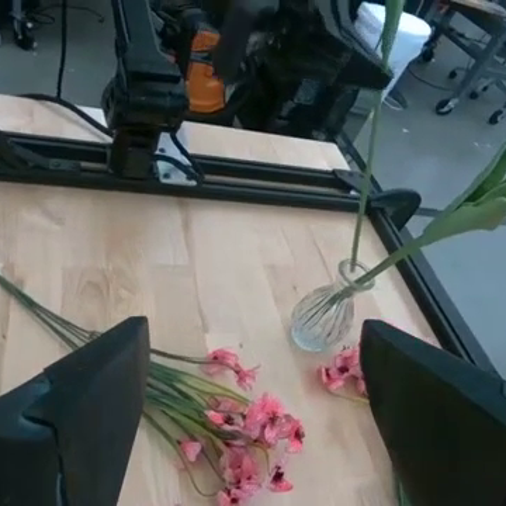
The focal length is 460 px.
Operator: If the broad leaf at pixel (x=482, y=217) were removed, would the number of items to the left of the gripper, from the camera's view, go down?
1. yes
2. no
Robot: 2.
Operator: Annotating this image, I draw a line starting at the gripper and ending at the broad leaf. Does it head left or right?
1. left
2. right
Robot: 2.
